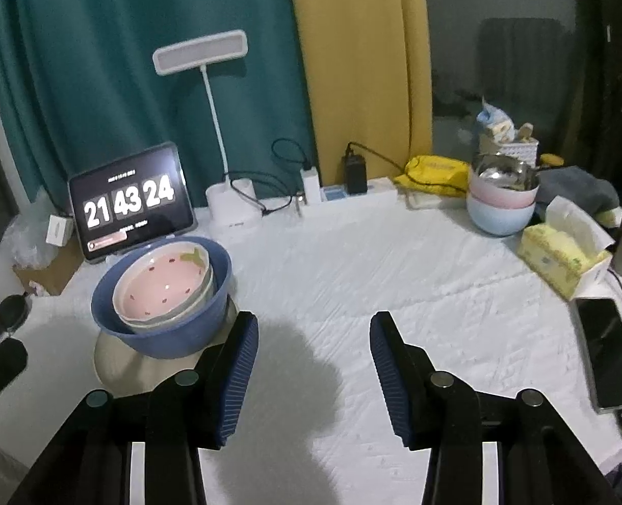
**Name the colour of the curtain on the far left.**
The curtain on the far left is teal.

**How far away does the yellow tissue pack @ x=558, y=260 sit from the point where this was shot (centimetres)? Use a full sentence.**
In camera coordinates, the yellow tissue pack @ x=558, y=260 has a depth of 30.8 cm.

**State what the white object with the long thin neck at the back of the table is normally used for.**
Lighting up a desk

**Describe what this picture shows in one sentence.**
Two black robot grippers reach over a white-covered table holding stacked bowls, a lamp, a screen showing the time, tissues and a phone, with curtains behind.

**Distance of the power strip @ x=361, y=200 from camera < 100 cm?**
Yes

